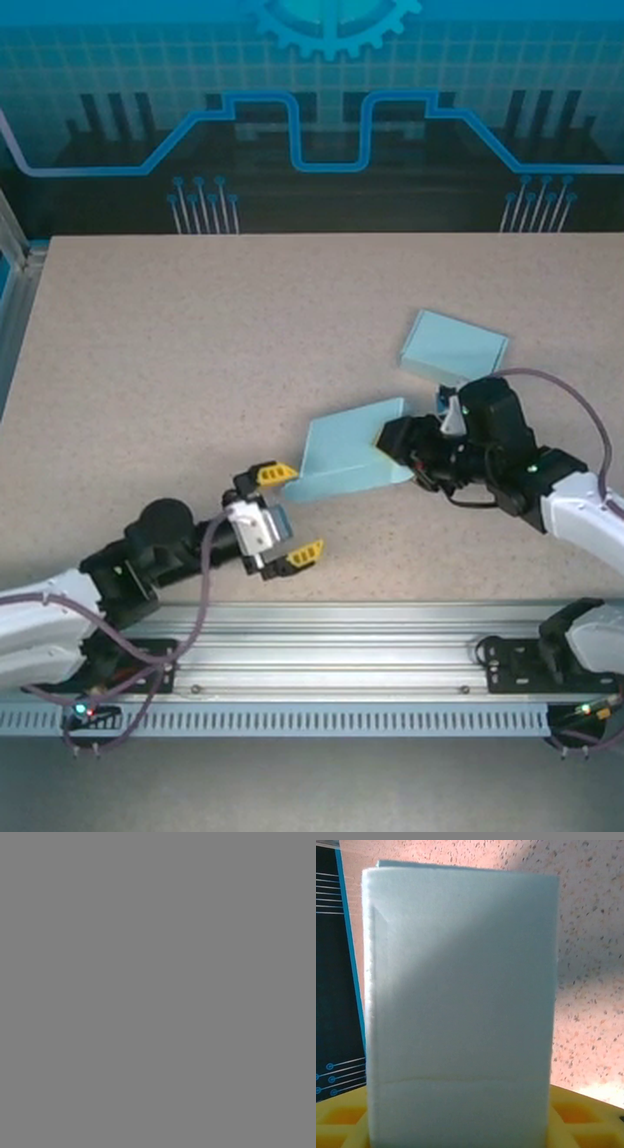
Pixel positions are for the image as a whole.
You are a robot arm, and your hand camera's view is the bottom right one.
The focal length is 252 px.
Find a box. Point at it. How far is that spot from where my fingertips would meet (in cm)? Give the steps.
Where the fingertips would meet: at (456, 1089), depth ≈ 9.3 cm
Box: at (458, 988), depth ≈ 5.3 cm
Forward = object depth - fingertip depth = 5.3 - 9.3 = -4.0 cm
Right of the fingertips ≈ 0.0 cm
Down from the fingertips ≈ -3.6 cm
Distance = √(forward² + right² + down²) = √((-4.0)² + 0.0² + (-3.6)²) = 5.4 cm
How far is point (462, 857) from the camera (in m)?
0.261
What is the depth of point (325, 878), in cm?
71.0
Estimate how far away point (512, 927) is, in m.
0.052
